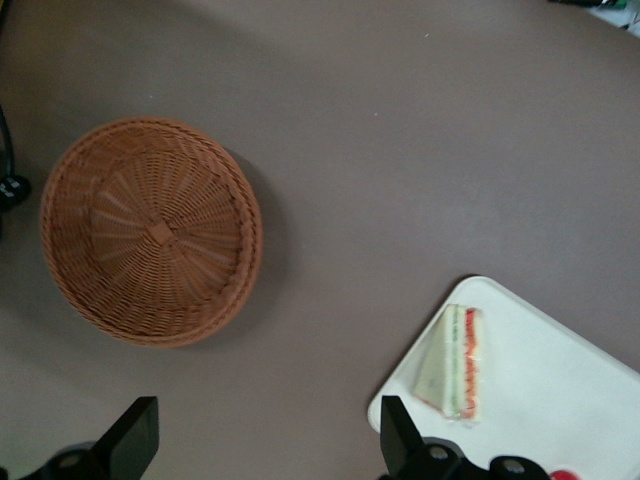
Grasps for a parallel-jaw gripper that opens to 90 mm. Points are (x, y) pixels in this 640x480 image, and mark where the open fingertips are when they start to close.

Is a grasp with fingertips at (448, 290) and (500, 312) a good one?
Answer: No

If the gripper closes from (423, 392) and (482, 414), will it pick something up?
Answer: Yes

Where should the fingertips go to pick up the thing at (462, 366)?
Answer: [[424, 376], [491, 393]]

